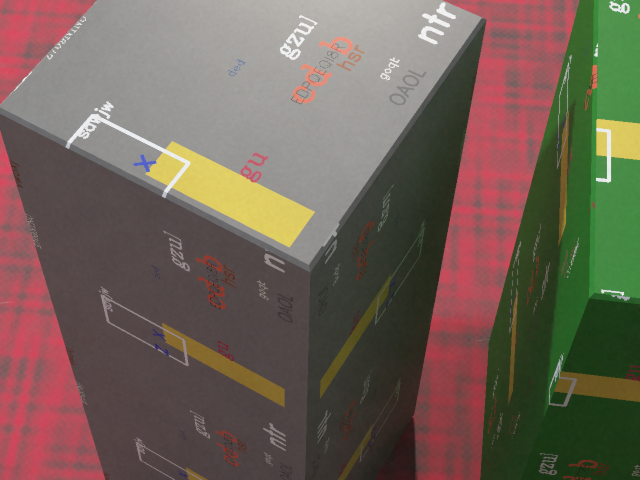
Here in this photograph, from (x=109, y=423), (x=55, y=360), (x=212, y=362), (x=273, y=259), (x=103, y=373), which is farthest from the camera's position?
(x=55, y=360)

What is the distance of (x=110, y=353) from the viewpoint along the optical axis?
0.322m

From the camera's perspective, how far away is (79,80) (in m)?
0.258

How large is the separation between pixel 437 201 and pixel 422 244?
0.013 meters

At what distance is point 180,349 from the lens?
0.296 metres

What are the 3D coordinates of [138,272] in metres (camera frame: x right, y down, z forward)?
(-0.038, 0.007, 0.276)

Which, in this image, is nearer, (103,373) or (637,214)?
(637,214)

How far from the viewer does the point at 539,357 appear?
0.301 meters

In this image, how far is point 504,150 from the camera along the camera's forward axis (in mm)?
487

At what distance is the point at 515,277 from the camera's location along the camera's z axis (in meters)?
0.378

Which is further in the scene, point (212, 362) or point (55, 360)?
point (55, 360)

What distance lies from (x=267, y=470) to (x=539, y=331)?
0.076 meters

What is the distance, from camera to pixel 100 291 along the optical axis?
11.62 inches

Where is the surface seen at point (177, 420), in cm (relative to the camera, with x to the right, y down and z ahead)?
(-3.6, 4.6, 33.2)

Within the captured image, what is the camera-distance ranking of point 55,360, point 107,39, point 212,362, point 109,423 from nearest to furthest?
point 107,39 → point 212,362 → point 109,423 → point 55,360

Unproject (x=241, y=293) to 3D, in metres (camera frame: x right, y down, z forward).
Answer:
(-0.015, 0.010, 0.258)

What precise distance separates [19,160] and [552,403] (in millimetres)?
121

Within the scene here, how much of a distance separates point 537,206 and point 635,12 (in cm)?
7.7

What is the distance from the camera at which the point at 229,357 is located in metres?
0.285

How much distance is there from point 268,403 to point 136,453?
0.092 m

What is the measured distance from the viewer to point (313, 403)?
28.7 cm

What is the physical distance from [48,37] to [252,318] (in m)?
0.282
